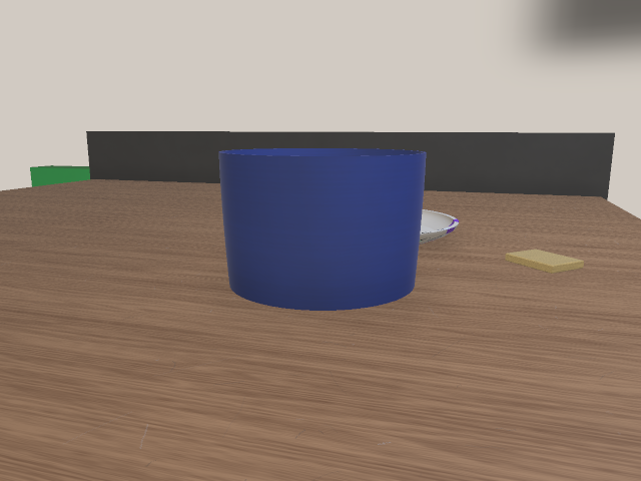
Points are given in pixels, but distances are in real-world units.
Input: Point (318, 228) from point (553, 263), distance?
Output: 24 cm
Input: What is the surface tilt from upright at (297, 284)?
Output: 4°
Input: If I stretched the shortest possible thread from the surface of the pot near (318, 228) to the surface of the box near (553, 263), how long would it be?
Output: 11 cm
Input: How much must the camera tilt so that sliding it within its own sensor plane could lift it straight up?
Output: 12°
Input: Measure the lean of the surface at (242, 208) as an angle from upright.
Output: 2°
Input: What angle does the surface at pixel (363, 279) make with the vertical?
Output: 4°
